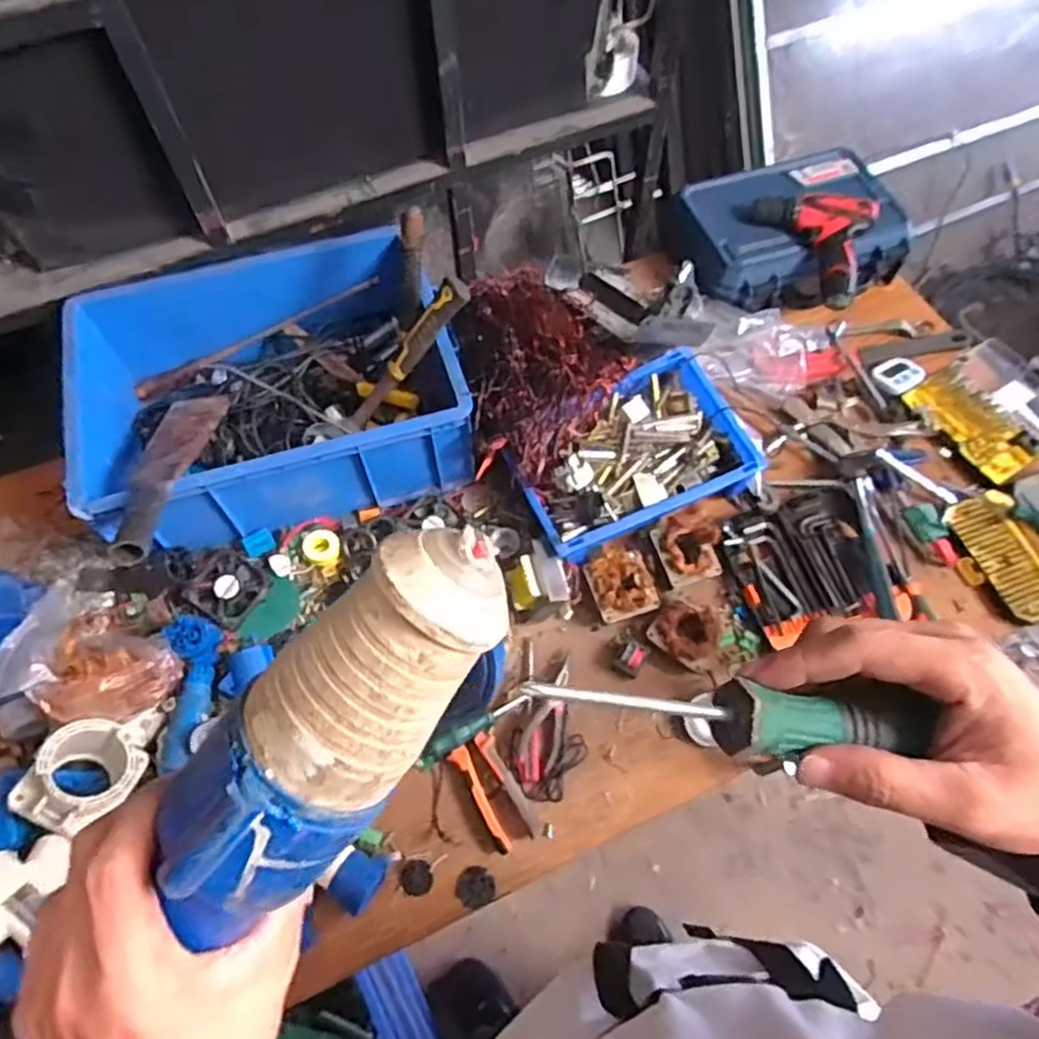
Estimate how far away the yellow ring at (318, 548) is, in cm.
95.5
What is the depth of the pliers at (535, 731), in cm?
87.4
